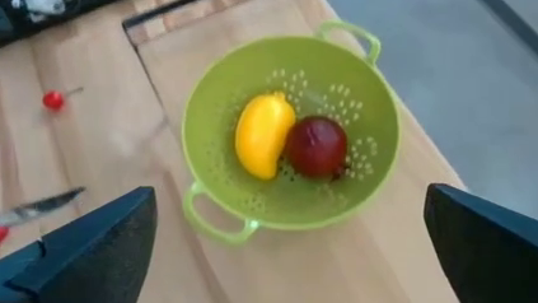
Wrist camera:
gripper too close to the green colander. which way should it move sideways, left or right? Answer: Left
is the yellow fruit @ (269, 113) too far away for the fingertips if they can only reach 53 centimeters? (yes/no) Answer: No
